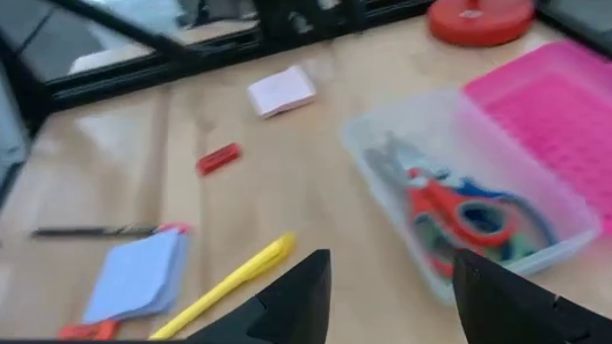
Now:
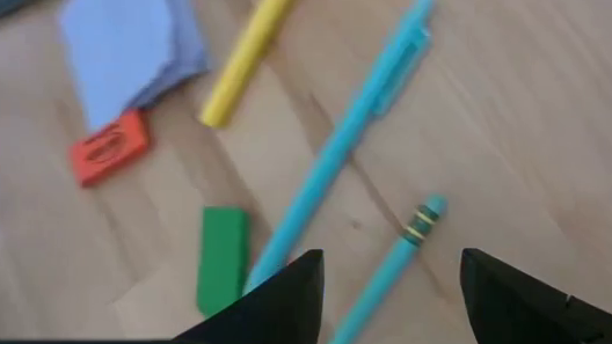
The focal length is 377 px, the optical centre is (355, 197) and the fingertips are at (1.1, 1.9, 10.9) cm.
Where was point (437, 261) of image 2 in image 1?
out of view
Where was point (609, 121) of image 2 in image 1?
out of view
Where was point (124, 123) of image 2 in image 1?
[103, 326]
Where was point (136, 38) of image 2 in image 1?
[140, 282]
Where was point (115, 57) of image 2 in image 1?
[123, 287]
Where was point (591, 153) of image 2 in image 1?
out of view
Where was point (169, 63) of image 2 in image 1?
[148, 303]
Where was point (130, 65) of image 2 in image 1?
[127, 295]
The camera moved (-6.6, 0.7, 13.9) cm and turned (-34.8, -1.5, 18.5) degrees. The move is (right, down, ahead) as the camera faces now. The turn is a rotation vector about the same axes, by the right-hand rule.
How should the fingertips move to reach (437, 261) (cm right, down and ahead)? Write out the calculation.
In image 1: out of view, so can't triangulate
Estimated depth ≈ 14.0 cm
Right of the camera = (x - centre x) * depth / focal length = (437 - 355) * 14.0 / 377 = 3.0 cm
Down from the camera = (y - centre y) * depth / focal length = (261 - 197) * 14.0 / 377 = 2.4 cm
Offset = (right, down, depth) - fingertips = (3.0, 2.4, 14.0) - (1.1, 1.9, 10.9) = (1.9, 0.5, 3.1) cm
Between the fingers? no
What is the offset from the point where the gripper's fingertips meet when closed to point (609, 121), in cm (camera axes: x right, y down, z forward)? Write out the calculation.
In image 1: out of view, so can't triangulate
Estimated depth ≈ 12.8 cm
Right of the camera = (x - centre x) * depth / focal length = (609 - 355) * 12.8 / 377 = 8.6 cm
Down from the camera = (y - centre y) * depth / focal length = (121 - 197) * 12.8 / 377 = -2.6 cm
Offset = (right, down, depth) - fingertips = (8.6, -2.6, 12.8) - (1.1, 1.9, 10.9) = (7.5, -4.5, 1.9) cm
Between the fingers? no
